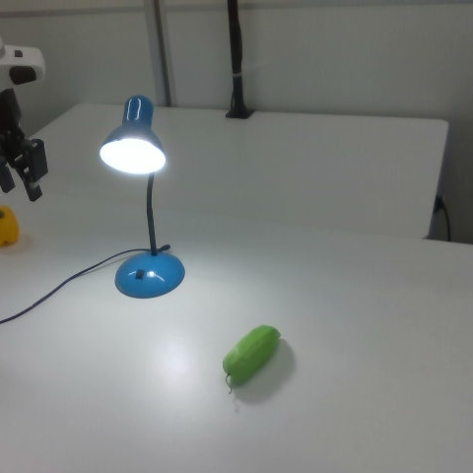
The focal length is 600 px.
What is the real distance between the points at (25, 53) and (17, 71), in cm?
3.6
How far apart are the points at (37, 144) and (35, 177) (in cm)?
5.1
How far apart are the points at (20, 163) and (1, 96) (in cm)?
10.1
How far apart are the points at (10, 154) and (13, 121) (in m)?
0.050
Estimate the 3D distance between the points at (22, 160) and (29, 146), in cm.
4.8
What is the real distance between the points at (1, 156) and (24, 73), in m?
0.142
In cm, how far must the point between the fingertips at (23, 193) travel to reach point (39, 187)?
4.5
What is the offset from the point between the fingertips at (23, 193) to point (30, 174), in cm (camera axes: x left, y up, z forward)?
-2.6, 2.2, -6.5
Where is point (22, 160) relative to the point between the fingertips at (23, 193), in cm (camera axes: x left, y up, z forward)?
-1.3, 4.4, -5.9
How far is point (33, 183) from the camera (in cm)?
87.2
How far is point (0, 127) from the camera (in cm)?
80.6
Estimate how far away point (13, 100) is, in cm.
81.3
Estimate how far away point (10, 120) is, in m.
0.811
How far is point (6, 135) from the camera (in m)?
0.824
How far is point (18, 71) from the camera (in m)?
0.769
